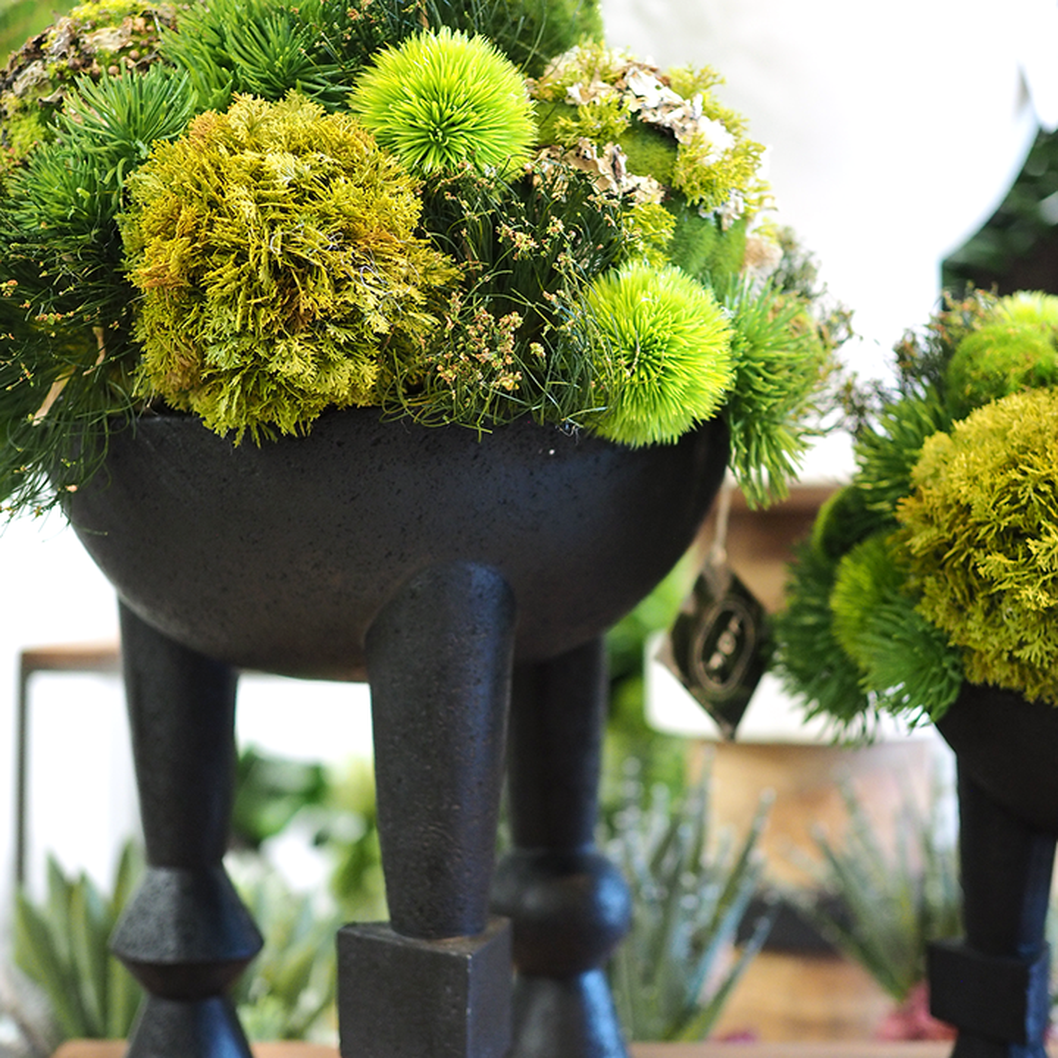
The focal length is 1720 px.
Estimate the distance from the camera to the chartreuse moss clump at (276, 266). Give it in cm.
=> 61.1cm
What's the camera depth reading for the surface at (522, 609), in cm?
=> 71.5cm
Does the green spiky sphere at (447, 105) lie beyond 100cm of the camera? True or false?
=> False
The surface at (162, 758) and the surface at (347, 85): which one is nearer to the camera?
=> The surface at (347, 85)
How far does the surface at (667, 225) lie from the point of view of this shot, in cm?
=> 69.2cm
